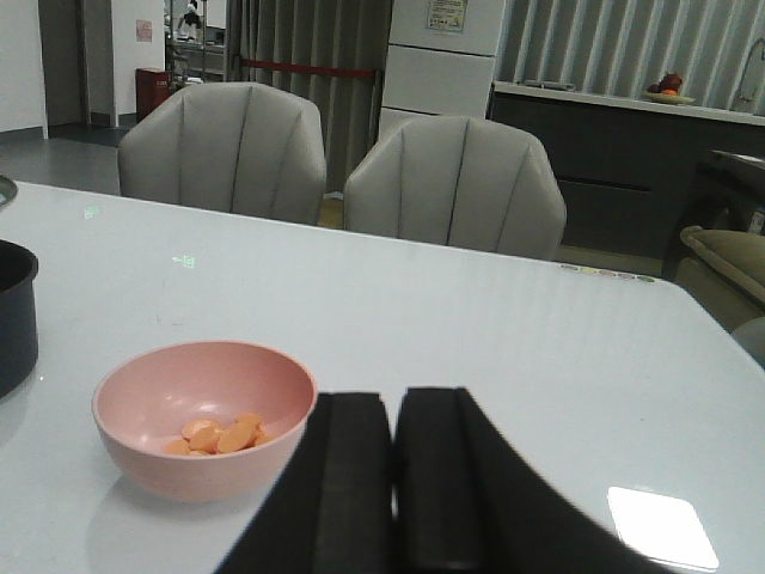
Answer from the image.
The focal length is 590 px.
Prompt: need width of the pink bowl @ (169, 388)
Tell me briefly.
Response: Best guess: 129 mm.

Prompt: How far does the camera sit from the pink bowl @ (169, 388)? Tell me briefly.
Response: I'd estimate 410 mm.

